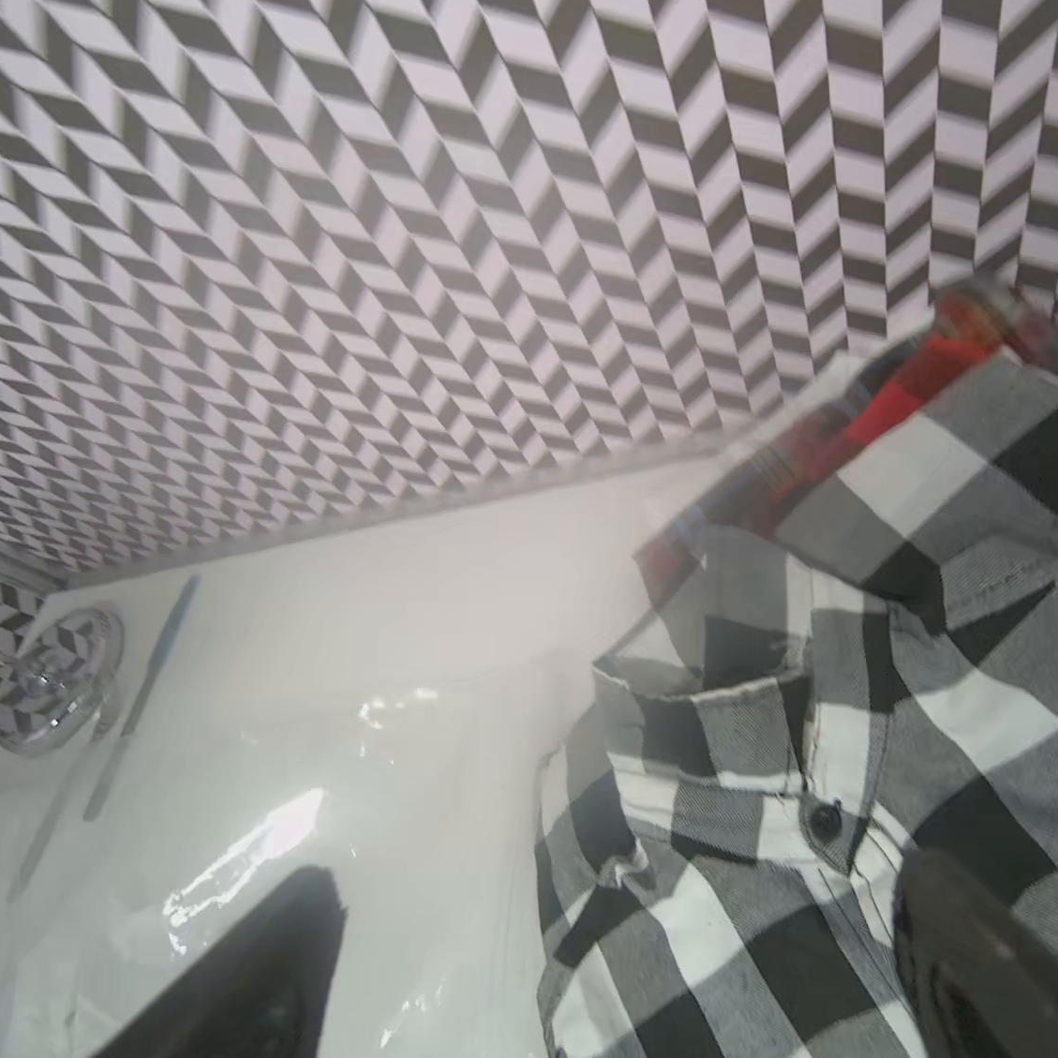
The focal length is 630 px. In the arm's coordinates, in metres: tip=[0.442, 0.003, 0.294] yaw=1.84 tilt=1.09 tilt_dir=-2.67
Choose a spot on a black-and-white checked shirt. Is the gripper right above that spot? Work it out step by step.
Black-and-white checked shirt: pixel (993, 685)
Spot straight below the gripper: (733, 941)
Offset right in the image: about 0.106 m
Offset up in the image: about 0.069 m
Image right, in the arm's axes = (cos(yaw), sin(yaw)) = (cos(1.84), sin(1.84)) = (-0.266, 0.964)
Image up, in the arm's axes = (-sin(yaw), cos(yaw)) = (-0.964, -0.266)
Move = offset right * image right + offset up * image up = 0.106 * (-0.266, 0.964) + 0.069 * (-0.964, -0.266) = (-0.095, 0.084) m
Goal = tip + move = (0.442, 0.003) + (-0.095, 0.084) = (0.347, 0.087) m
Distance to move = sqrt((-0.095)^2 + 0.084^2) = 0.127 m
Lined up (within 0.02 m)? 0.127 >= 0.02, so no
